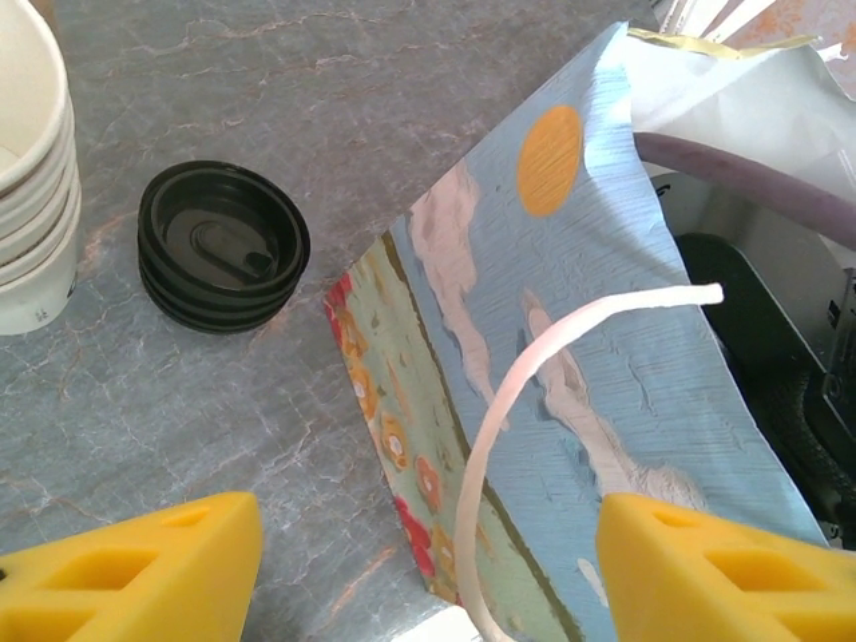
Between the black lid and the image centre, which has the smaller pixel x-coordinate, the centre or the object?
the object
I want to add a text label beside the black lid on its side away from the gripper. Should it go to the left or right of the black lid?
left
